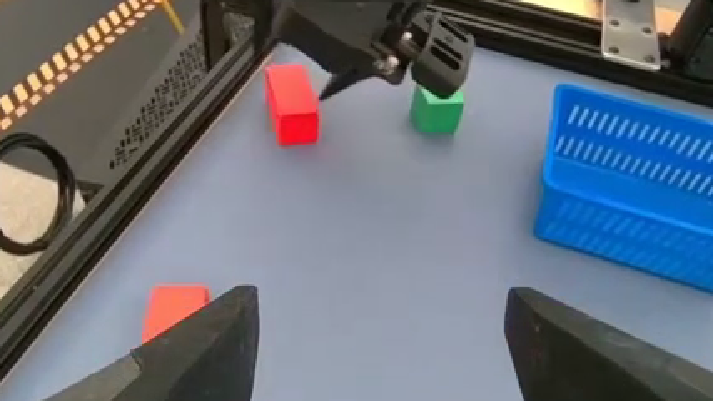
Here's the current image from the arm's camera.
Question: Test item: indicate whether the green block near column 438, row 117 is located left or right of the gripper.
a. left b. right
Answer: b

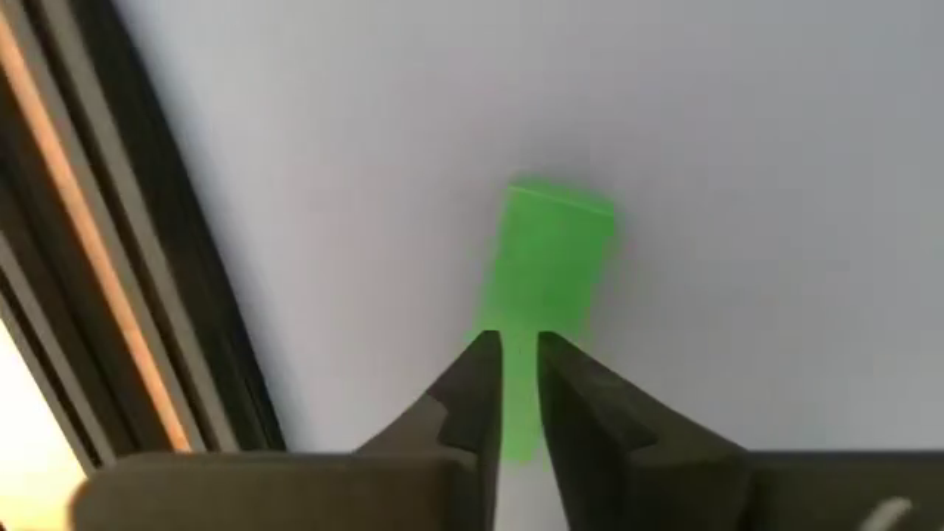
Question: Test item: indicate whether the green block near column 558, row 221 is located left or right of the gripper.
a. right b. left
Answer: a

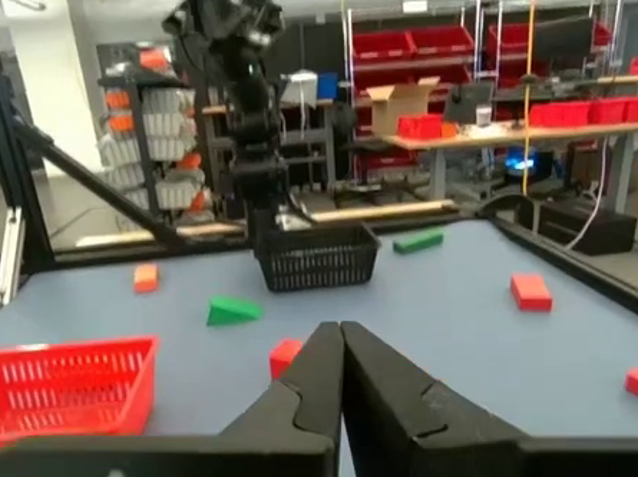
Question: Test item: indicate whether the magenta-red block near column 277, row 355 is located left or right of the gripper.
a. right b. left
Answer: b

